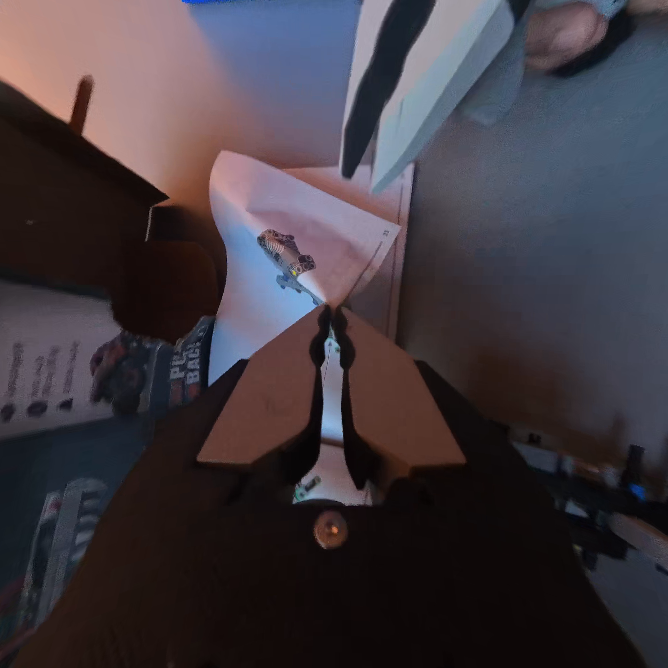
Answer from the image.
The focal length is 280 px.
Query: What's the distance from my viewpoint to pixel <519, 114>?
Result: 0.180 m
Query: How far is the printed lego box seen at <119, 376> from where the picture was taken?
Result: 0.137 m
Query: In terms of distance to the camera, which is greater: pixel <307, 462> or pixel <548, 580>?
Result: Pixel <307, 462>
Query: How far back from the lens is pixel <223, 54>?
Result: 0.237 m
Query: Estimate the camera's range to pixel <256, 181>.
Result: 0.167 m
